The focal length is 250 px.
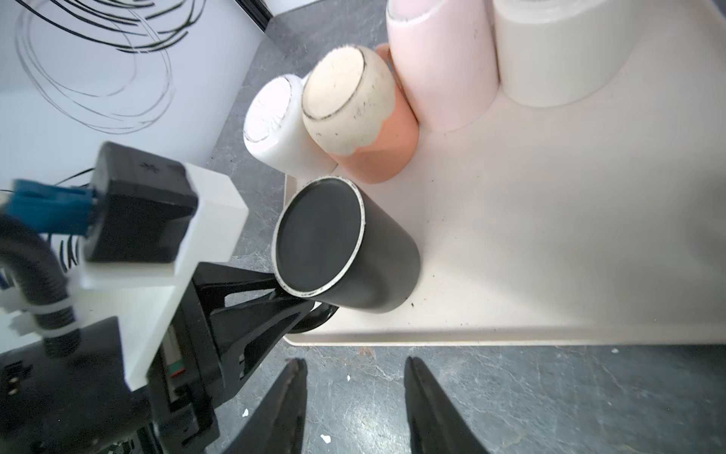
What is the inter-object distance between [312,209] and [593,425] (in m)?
0.211

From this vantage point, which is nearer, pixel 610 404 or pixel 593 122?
pixel 610 404

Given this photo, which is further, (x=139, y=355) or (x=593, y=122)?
(x=593, y=122)

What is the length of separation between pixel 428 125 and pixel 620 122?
0.453 feet

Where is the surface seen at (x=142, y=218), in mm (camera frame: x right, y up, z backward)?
(-70, 2, -84)

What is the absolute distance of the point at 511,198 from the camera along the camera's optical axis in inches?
7.98

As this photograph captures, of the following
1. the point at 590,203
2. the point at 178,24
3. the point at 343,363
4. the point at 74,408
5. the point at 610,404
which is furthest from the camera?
the point at 178,24

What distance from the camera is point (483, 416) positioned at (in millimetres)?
177

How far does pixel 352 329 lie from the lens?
24.6 centimetres

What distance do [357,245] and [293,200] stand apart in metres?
0.069

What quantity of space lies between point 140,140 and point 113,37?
0.159 meters

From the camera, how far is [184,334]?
0.126 metres

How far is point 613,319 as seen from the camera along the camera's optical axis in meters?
0.154

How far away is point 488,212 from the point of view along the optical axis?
209 millimetres

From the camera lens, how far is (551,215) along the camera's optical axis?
18.5 cm

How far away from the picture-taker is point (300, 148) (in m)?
0.267

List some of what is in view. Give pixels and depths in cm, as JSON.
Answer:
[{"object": "black mug", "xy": [353, 252], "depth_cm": 14.7}, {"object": "tray", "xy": [549, 235], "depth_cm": 18.3}]

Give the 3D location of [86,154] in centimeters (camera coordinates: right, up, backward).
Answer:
(-47.2, 11.7, -44.6)
